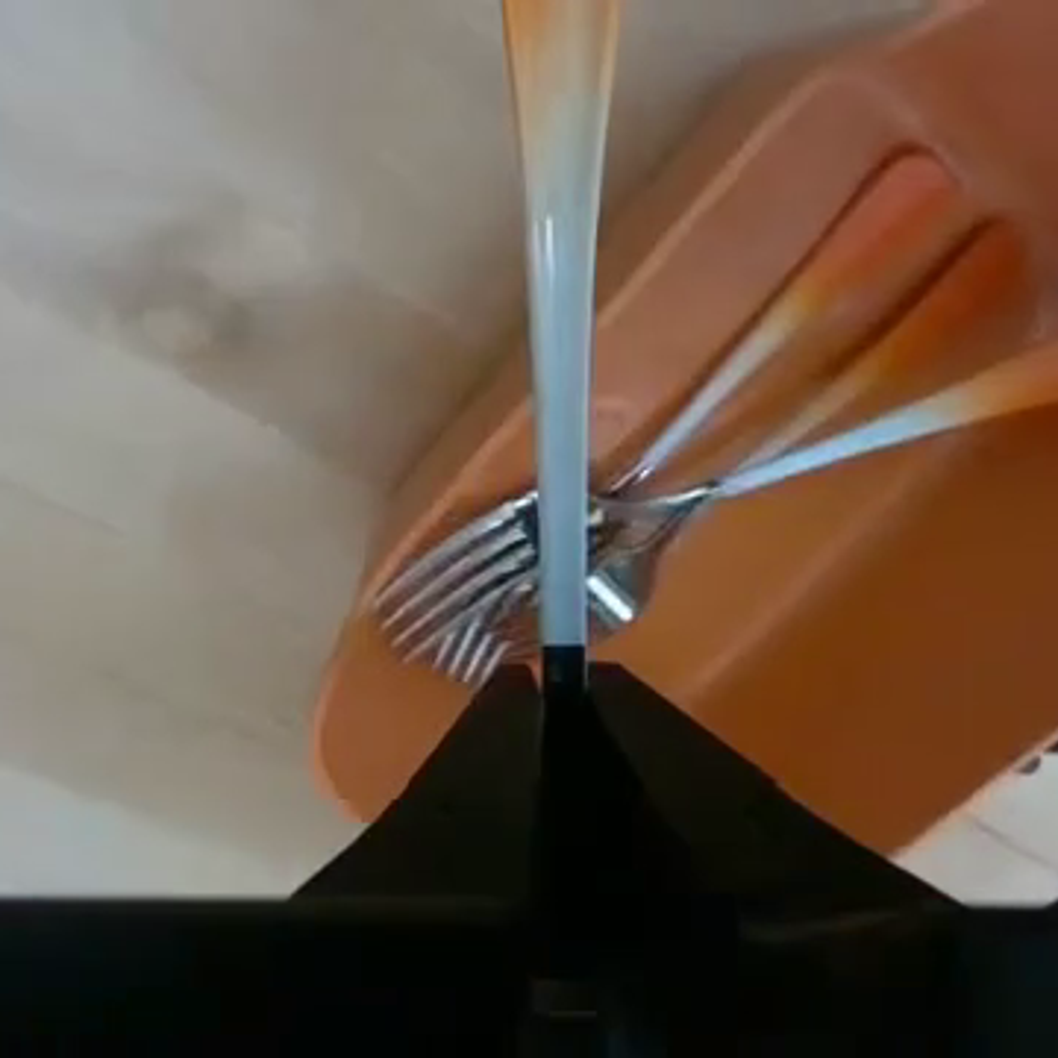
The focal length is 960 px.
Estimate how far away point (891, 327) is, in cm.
24.9
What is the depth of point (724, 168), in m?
0.173
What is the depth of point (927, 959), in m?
0.038
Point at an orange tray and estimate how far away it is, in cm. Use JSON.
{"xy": [909, 606], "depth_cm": 26.0}
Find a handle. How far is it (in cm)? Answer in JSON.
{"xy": [889, 233], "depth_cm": 23.6}
